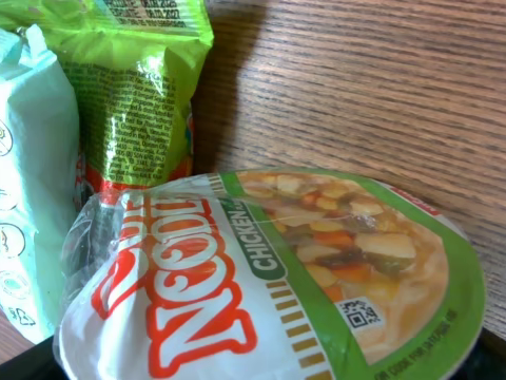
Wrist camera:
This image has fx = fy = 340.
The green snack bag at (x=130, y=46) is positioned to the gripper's left.
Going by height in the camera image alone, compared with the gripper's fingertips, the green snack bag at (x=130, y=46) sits higher.
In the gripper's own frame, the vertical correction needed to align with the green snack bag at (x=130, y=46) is 2.6in up.
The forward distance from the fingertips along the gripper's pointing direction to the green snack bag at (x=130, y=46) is 2.1in.
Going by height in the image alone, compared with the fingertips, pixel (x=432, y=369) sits lower.
